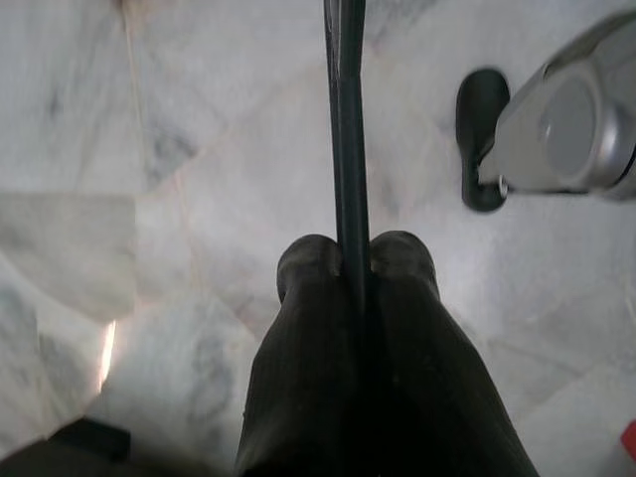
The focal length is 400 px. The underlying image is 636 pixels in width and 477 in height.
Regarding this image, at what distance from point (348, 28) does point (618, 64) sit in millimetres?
201

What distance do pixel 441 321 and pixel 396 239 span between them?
0.026 meters

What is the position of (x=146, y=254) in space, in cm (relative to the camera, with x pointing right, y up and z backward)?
(-30.1, -2.5, -69.9)

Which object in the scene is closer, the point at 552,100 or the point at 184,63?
the point at 552,100

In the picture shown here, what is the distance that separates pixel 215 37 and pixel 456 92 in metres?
0.358

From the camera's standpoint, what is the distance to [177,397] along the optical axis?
77.0cm

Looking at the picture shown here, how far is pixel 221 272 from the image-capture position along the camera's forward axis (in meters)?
0.677

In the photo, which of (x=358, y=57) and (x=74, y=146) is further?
(x=74, y=146)

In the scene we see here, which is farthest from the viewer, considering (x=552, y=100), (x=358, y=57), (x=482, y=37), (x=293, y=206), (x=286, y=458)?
(x=293, y=206)

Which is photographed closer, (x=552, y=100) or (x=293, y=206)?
(x=552, y=100)

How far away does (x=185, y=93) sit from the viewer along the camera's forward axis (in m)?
0.618

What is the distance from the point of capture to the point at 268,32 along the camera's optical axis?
0.569 m

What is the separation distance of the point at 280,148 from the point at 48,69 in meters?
0.414

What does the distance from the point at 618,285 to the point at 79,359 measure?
0.949m

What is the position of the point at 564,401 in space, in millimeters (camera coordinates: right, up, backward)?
(380, -248, -610)

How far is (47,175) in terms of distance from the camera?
2.311 ft

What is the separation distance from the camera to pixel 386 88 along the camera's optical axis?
0.557 meters

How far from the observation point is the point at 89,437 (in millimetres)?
775

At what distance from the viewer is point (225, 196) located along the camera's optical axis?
64.4cm

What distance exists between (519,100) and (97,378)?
865 millimetres

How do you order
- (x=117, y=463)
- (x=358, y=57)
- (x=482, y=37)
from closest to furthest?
(x=358, y=57), (x=482, y=37), (x=117, y=463)

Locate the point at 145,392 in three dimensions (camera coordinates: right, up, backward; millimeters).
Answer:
(-341, -299, -784)

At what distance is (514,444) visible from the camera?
0.058m
